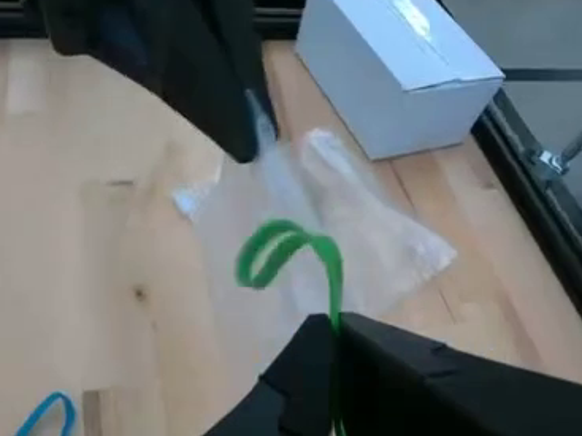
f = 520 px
Pick the farther one: the surface at (478, 302) or the surface at (313, 7).
The surface at (313, 7).
Work out how far the surface at (395, 81) is from the camera's viewpoint. (in centimetres)
Roughly 39.5 cm.
Estimate the camera's range to the surface at (405, 21). (in centimetres)
Roughly 44.4 cm.
What is the distance between the camera and the surface at (552, 32)? (in centimetres)
Roughly 220.3 cm.
What depth would a depth sensor at the camera report for the surface at (75, 0)? (in centimetres)
Roughly 14.9 cm.
What is the direct line distance between the surface at (313, 7) and the surface at (395, 81)? (in centimetres)
Roughly 12.8 cm.
